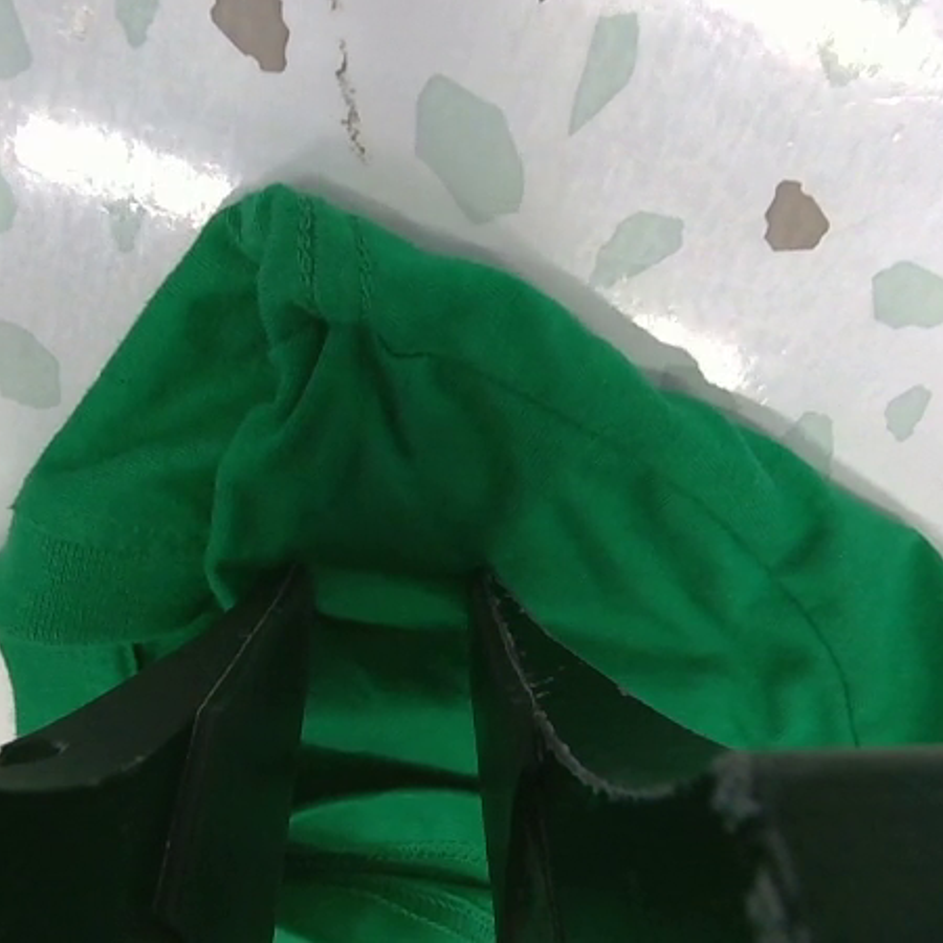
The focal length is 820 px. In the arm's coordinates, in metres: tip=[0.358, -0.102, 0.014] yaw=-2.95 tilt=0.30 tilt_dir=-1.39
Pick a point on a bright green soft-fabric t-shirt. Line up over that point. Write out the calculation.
Bright green soft-fabric t-shirt: at (338, 399)
Spot straight below the gripper: (387, 581)
Error right in the image ≈ -0.007 m
Error up in the image ≈ 0.037 m
Image right, in the arm's axes = (cos(yaw), sin(yaw)) = (cos(-2.95), sin(-2.95)) = (-0.982, -0.190)
Image up, in the arm's axes = (-sin(yaw), cos(yaw)) = (0.190, -0.982)
Move = error right · image right + error up · image up = -0.007 · (-0.982, -0.190) + 0.037 · (0.190, -0.982) = (0.014, -0.035) m
New position = tip + move = (0.358, -0.102) + (0.014, -0.035) = (0.372, -0.137) m
Distance to move = √(0.014² + (-0.035)²) = 0.038 m
Lined up to begin with (within 0.02 m)? 0.038 ≥ 0.02, so no
